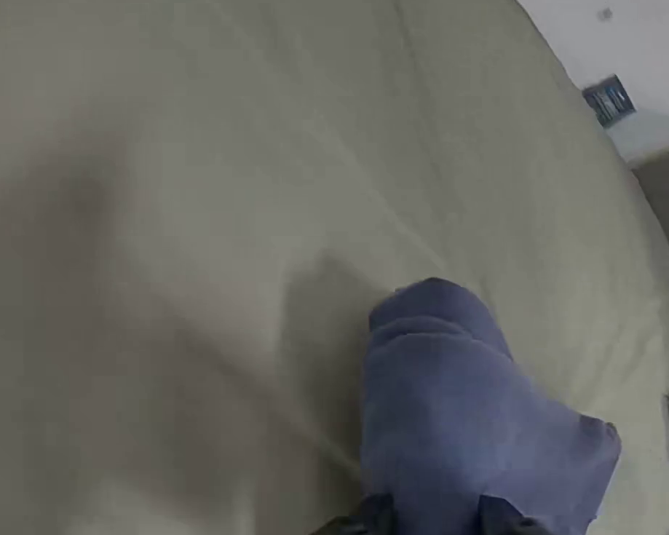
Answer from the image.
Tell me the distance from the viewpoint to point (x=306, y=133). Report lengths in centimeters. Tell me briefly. Somewhere near 20.3 centimetres.
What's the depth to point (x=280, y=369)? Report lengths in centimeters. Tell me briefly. About 15.1 centimetres.
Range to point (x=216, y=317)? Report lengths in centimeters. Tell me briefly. About 14.5 centimetres from the camera.
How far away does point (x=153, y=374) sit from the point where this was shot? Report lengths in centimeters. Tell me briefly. Looks like 12.5 centimetres.
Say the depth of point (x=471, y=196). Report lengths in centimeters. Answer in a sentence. It's roughly 28.1 centimetres from the lens.
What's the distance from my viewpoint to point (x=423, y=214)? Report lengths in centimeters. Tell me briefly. Depth: 23.7 centimetres.
